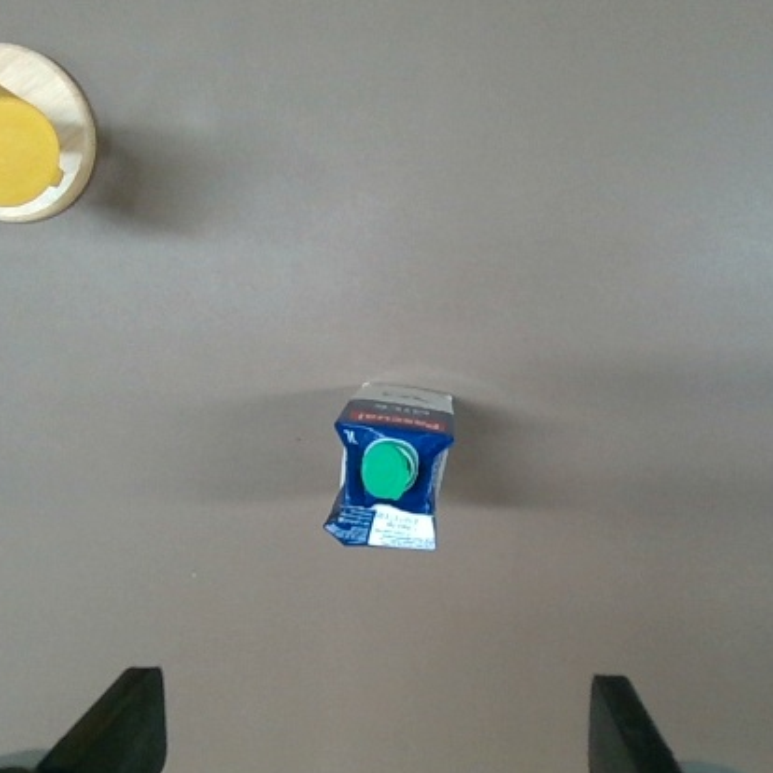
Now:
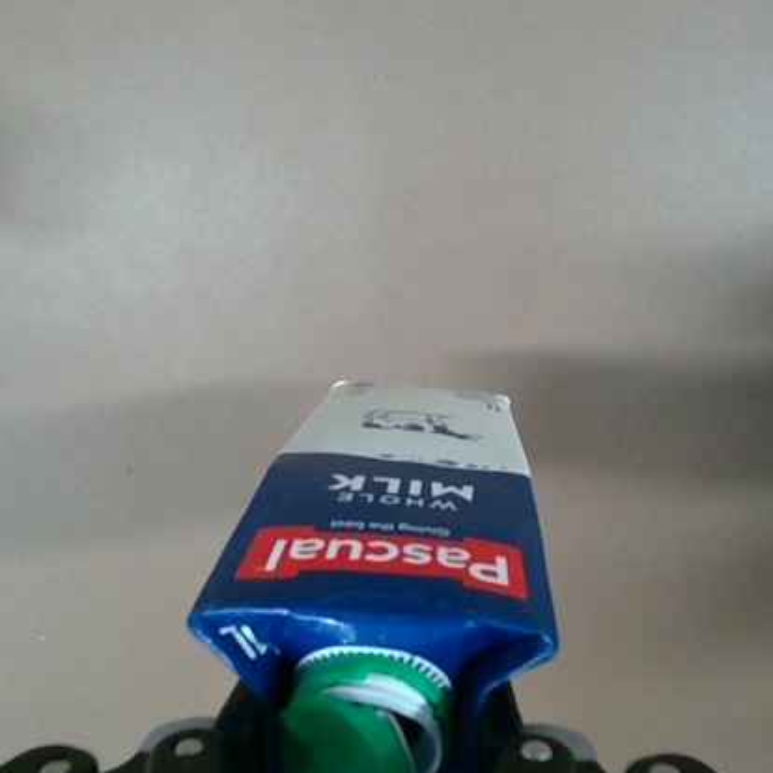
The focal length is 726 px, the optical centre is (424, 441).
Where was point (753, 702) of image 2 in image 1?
out of view
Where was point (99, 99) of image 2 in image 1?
[331, 143]
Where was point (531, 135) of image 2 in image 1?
[658, 211]
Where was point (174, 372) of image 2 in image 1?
[350, 361]
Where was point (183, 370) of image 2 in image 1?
[358, 360]
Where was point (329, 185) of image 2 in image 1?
[499, 229]
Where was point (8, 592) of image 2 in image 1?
[174, 530]
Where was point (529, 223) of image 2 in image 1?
[648, 276]
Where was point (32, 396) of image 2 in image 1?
[230, 367]
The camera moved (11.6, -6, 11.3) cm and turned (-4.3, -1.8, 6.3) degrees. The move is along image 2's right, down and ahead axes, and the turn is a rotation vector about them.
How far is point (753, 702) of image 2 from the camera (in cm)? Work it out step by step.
In image 1: out of view, so can't triangulate
Depth ≈ 54.9 cm
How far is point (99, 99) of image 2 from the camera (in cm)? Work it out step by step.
In image 1: (331, 143)
Lens distortion: small
With the camera's turn undone = (331, 143) rotated by (4.3, 1.8, -6.3) degrees = (315, 90)
Shift in x = 315 - 99 = 216 px
Pixels from centre = 315 - 424 = -109 px
Depth = (focal length * move right - pixels from centre * move ahead) / shift = (726 * 11.6 - (-109) * 11.3) / 216 = (8421.6 - (-1231.7)) / 216 = 9653.3 / 216 = 44.7 cm
